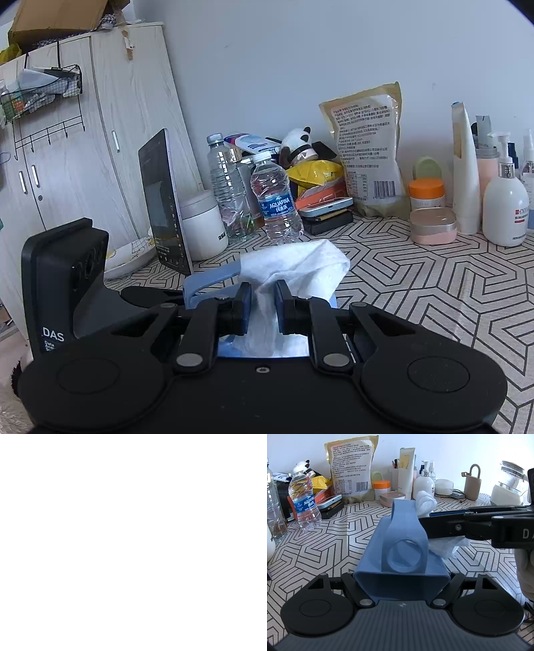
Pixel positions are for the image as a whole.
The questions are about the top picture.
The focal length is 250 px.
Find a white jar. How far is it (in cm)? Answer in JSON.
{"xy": [203, 231], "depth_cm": 43.2}
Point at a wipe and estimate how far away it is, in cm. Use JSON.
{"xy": [300, 267], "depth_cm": 14.2}
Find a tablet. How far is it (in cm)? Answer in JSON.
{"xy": [163, 200], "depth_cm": 40.2}
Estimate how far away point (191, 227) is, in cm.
42.3
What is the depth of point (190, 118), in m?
0.976
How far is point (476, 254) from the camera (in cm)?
22.0
